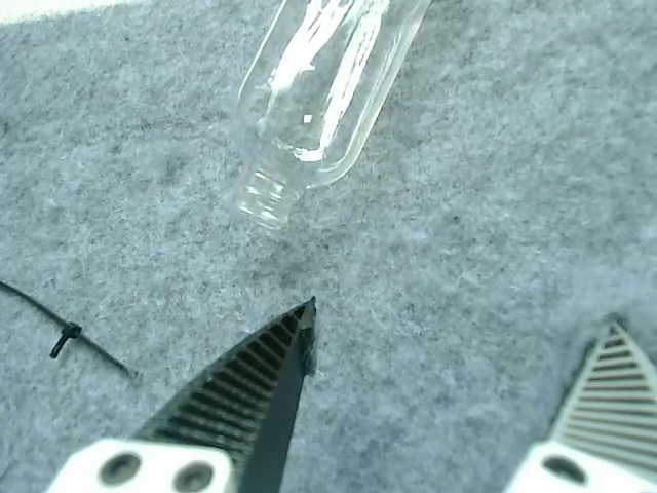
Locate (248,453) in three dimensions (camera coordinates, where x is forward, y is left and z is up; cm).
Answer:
(7.7, 1.3, -3.4)

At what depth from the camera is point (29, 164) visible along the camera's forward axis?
208 millimetres

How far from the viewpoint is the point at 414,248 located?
0.146 m

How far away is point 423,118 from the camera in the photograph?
0.157m

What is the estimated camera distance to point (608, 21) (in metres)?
0.147

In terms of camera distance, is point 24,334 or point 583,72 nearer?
point 583,72

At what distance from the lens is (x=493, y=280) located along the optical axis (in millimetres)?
136

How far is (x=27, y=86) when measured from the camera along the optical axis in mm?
223

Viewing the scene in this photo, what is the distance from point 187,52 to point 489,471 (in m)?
0.190

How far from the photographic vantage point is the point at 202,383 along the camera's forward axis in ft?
0.306

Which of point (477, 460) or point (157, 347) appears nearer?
point (477, 460)

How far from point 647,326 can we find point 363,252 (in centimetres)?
8.0

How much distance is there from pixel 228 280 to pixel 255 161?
1.78 inches

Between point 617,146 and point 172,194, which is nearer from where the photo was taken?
point 617,146

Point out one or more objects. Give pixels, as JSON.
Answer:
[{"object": "thin black cable tie", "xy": [67, 335]}]

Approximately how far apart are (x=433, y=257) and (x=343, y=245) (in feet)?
0.097

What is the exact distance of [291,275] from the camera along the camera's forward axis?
15.6cm

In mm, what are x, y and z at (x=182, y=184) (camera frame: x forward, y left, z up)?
(179, 57, 24)
